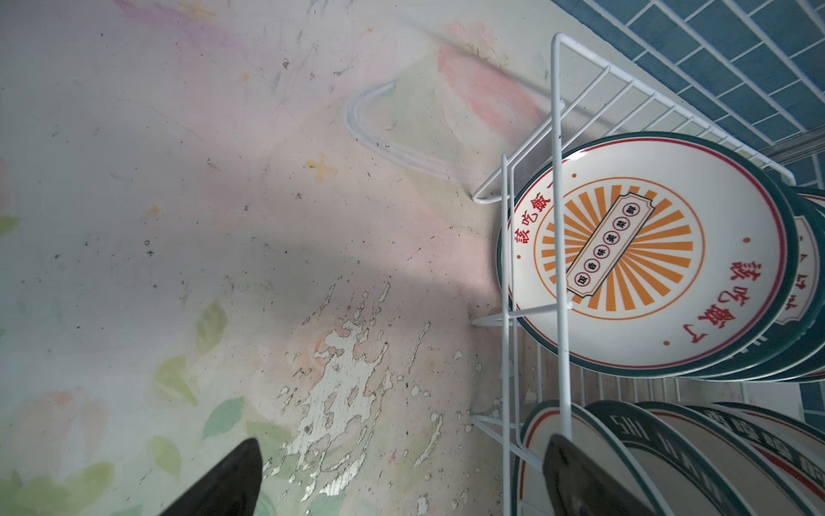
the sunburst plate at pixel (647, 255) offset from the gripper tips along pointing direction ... 149 millimeters
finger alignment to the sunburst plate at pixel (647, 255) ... right: 197 millimeters, then up: 3 millimeters
